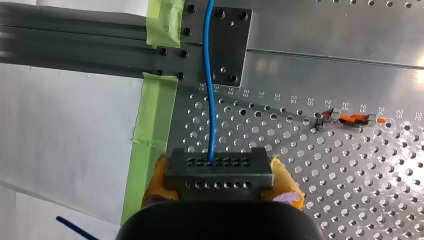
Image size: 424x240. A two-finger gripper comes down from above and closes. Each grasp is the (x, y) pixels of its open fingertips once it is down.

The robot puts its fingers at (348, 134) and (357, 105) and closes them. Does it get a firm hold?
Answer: Yes

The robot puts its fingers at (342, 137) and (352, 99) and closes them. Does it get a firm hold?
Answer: Yes

